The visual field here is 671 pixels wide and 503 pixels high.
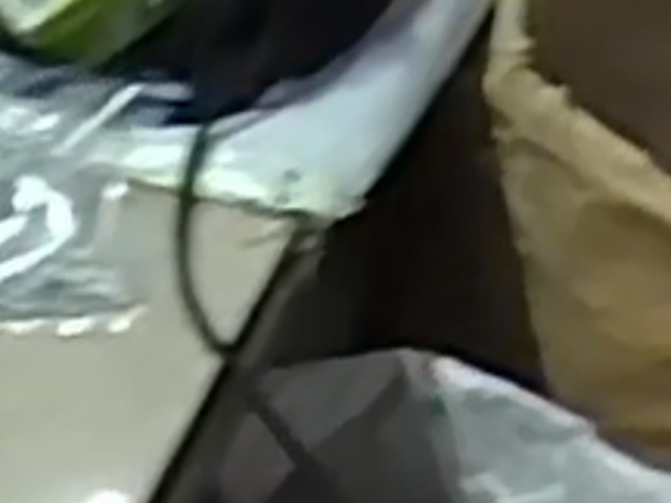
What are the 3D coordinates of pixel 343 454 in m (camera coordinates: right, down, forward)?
(0.004, 0.089, 0.869)

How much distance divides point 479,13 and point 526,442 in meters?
0.252

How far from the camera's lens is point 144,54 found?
2.761 feet

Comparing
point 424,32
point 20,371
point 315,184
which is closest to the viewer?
point 20,371

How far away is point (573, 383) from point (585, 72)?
27.7cm

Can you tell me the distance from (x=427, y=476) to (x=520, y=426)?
2.62 inches

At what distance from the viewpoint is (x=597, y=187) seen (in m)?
0.951

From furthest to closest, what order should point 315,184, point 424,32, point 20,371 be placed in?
point 424,32
point 315,184
point 20,371

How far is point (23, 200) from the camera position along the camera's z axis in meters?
0.731

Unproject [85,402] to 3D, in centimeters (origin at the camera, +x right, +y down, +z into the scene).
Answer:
(-8.3, 5.0, 67.1)

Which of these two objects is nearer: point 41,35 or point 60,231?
point 60,231

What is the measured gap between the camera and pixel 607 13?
117.3 centimetres

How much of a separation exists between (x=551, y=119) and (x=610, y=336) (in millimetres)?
112

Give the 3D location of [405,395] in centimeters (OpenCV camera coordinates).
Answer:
(3.1, 6.4, 87.0)

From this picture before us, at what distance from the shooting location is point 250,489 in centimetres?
87.5

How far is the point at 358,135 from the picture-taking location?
822 millimetres

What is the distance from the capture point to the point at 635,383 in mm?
972

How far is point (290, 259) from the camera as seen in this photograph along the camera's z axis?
75.6 centimetres

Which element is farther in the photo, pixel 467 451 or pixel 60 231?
pixel 467 451

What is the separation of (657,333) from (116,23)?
307mm

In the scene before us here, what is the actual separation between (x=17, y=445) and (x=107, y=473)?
3.3cm

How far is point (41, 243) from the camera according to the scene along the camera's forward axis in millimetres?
722

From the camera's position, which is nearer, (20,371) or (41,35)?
(20,371)
